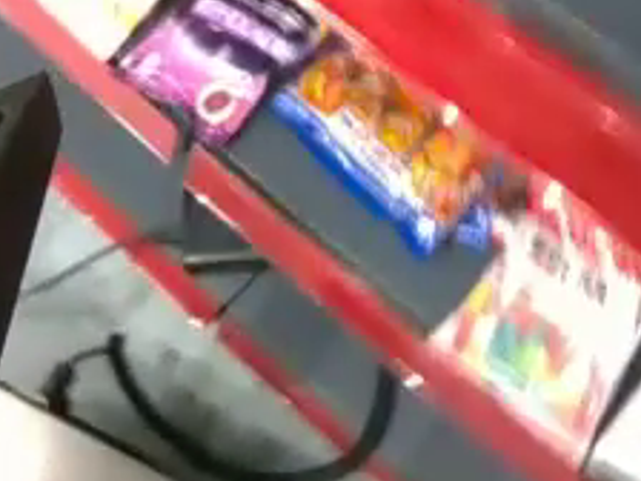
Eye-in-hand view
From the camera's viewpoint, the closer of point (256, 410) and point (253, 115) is point (253, 115).
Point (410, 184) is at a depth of 0.67 meters.
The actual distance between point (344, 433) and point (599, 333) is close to 0.49 meters.
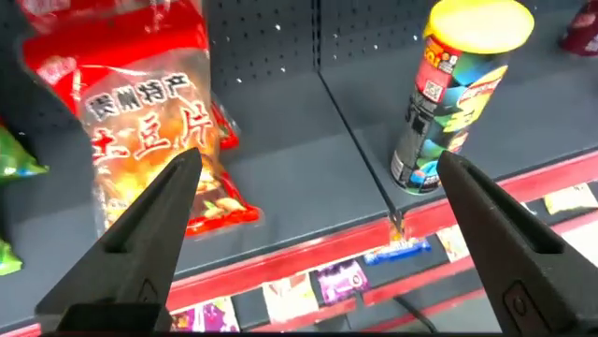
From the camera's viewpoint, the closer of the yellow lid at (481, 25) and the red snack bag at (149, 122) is the yellow lid.
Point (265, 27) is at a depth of 0.45 meters.
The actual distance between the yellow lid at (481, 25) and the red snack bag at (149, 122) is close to 0.32 meters.
